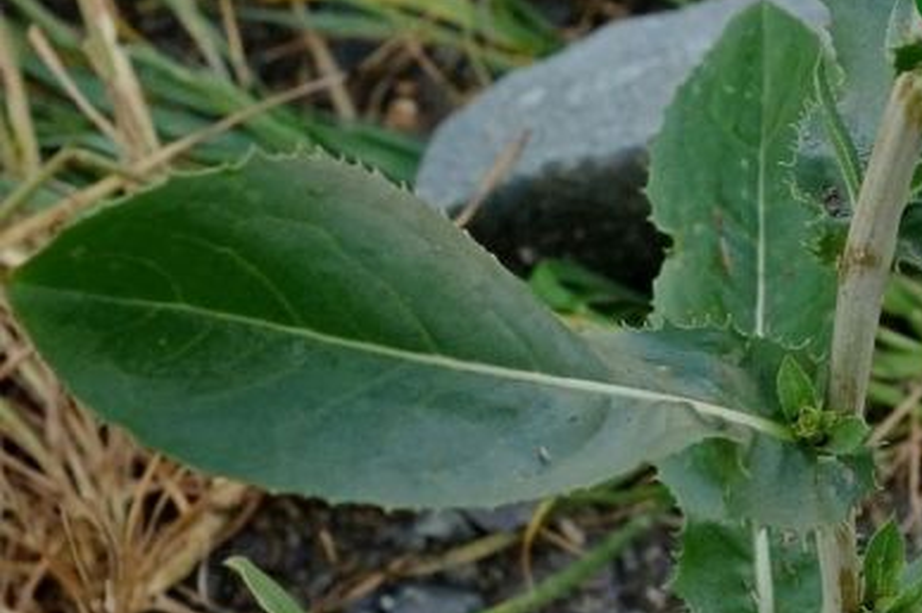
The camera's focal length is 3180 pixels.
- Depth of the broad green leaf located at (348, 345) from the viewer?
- Depth: 40.6 cm.
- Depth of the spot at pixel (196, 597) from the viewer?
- Depth: 64.2 cm.
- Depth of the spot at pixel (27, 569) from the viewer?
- Depth: 63.0 cm.
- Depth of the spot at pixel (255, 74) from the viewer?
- Depth: 78.7 cm.
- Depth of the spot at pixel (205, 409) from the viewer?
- Depth: 39.5 cm.
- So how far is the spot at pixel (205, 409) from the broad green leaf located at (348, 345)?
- Looks like 2.2 cm.
